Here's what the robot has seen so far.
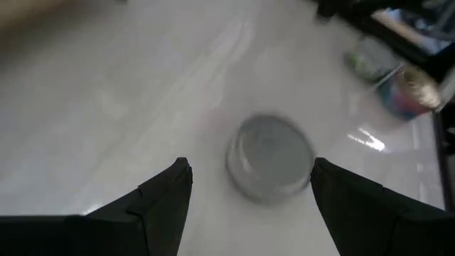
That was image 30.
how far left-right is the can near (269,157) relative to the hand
Right by 3.5 cm.
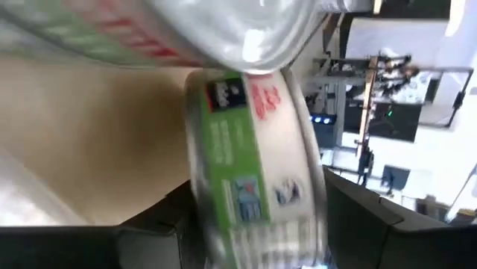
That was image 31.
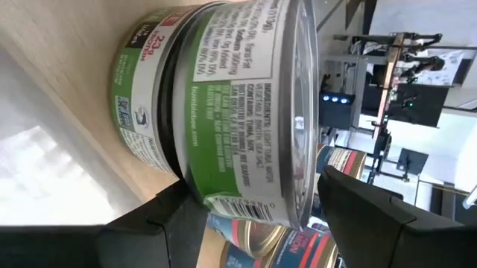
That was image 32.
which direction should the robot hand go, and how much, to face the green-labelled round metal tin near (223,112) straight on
Left by 1.5 cm, then up by 3.9 cm.
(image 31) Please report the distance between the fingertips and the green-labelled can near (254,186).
Around 4.5 cm.
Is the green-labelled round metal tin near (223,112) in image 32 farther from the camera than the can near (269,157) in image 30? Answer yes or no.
No.
